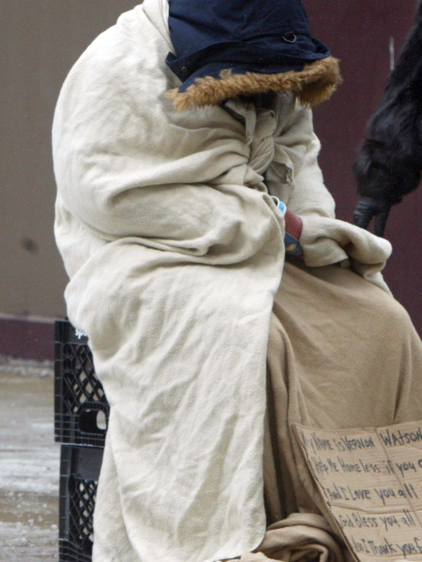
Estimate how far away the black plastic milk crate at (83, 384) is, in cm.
881.2
